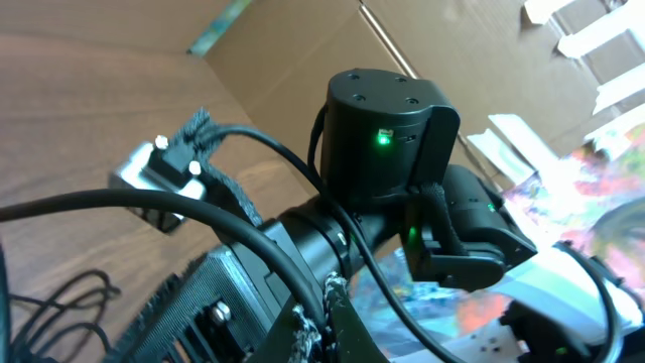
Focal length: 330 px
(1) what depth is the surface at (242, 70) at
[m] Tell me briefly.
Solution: Roughly 0.956 m from the viewpoint.
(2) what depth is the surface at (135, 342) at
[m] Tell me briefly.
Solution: Roughly 0.111 m from the viewpoint.
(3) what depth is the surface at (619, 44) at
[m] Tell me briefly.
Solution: Roughly 0.714 m from the viewpoint.
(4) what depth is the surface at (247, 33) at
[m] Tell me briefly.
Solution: Roughly 0.921 m from the viewpoint.
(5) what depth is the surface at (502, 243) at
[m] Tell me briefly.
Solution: Roughly 0.204 m from the viewpoint.
